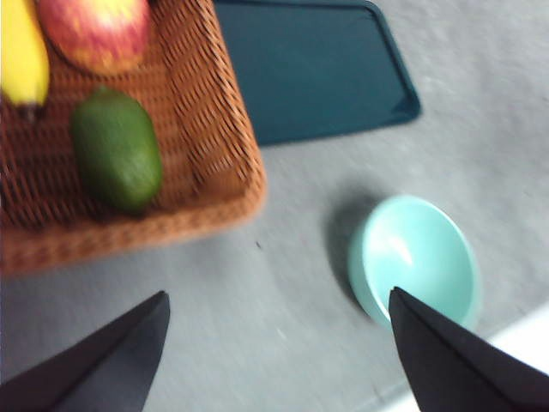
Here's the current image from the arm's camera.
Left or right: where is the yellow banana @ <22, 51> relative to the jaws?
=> Confirmed: left.
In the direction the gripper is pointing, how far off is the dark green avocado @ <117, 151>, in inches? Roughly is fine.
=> Around 5 inches forward.
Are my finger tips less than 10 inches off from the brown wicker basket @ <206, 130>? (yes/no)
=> Yes
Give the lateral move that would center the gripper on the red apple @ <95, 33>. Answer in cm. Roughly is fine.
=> My estimate is 12 centimeters to the left.
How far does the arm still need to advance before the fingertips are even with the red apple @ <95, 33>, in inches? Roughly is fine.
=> 7 inches in the pointing direction.
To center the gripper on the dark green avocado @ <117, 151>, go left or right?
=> Hmm, left.
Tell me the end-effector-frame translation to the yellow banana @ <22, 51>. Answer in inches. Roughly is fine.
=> Shift 6 inches to the left, 3 inches up and 6 inches forward.
